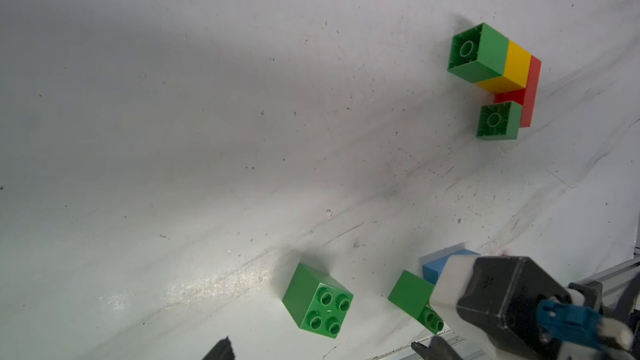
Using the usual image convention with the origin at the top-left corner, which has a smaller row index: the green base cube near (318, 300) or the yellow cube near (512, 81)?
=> The yellow cube.
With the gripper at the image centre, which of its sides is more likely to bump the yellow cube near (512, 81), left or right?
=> Right.
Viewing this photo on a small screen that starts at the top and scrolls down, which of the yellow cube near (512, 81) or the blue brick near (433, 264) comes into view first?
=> The yellow cube.
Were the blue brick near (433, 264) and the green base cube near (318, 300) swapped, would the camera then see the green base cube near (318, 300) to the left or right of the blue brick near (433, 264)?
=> Right.
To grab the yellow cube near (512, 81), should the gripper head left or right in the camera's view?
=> Right.
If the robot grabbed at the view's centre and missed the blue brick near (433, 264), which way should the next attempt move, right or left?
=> Right.
